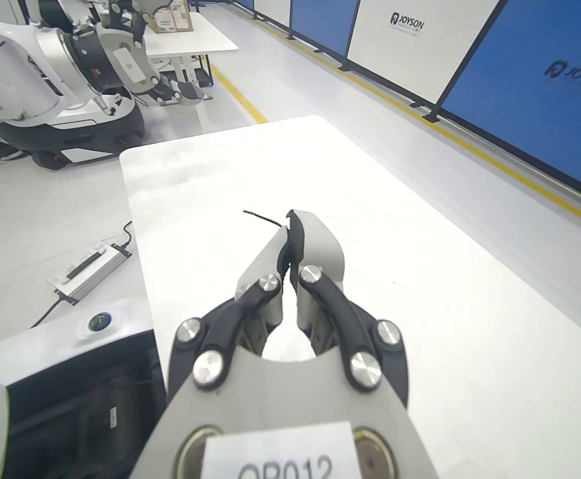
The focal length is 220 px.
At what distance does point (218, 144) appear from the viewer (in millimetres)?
527

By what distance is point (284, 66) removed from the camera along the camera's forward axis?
2533 millimetres

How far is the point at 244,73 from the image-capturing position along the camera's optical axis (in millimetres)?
2348

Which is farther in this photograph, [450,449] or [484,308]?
[484,308]

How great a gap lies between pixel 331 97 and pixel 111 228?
7.317 feet

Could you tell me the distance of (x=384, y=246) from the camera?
395 millimetres

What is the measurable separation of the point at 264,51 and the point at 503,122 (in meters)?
2.821

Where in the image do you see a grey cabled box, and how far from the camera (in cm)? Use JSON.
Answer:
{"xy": [87, 266], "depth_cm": 88.7}

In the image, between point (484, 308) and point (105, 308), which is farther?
point (105, 308)

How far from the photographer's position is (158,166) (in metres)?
0.460

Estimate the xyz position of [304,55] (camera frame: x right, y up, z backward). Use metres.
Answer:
(0.157, 2.355, -2.774)

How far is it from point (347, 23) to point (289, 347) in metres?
3.391

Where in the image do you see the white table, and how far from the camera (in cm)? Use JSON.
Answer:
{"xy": [430, 281], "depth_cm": 36.1}

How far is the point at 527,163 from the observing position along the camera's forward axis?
1.635 m

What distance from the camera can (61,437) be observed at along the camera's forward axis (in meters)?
0.408

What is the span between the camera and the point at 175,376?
0.063 meters

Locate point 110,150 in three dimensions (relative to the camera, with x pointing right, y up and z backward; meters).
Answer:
(-1.244, 0.530, -1.373)

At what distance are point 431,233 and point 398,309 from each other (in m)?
0.187

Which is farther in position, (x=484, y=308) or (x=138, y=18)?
(x=484, y=308)
